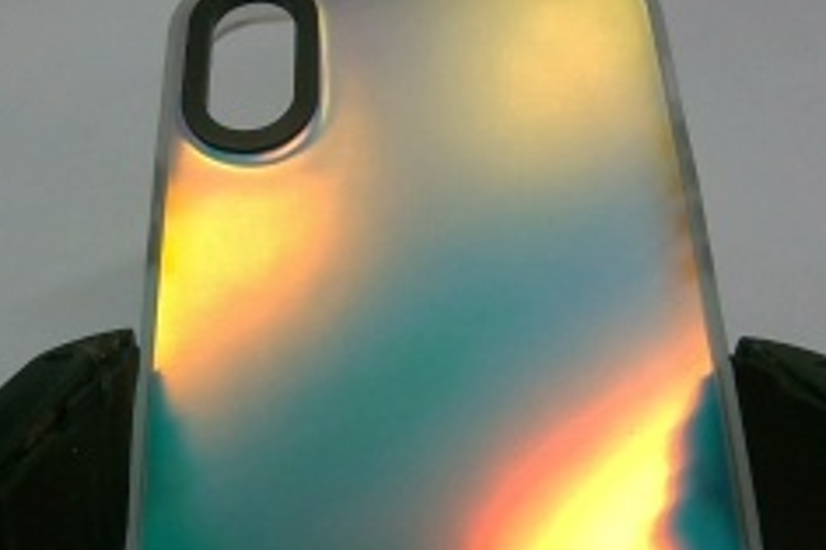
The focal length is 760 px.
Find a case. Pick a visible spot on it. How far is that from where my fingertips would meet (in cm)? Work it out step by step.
Where the fingertips would meet: pixel (430, 398), depth ≈ 11.2 cm
Case: pixel (442, 394), depth ≈ 8.1 cm
Ahead = object depth - fingertip depth = 8.1 - 11.2 = -3.1 cm
Right of the fingertips ≈ -0.2 cm
Down from the fingertips ≈ -0.2 cm
Distance = √(ahead² + right² + down²) = √((-3.1)² + (-0.2)² + (-0.2)²) = 3.1 cm
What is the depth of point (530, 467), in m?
0.08
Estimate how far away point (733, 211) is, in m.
0.20
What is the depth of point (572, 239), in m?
0.09
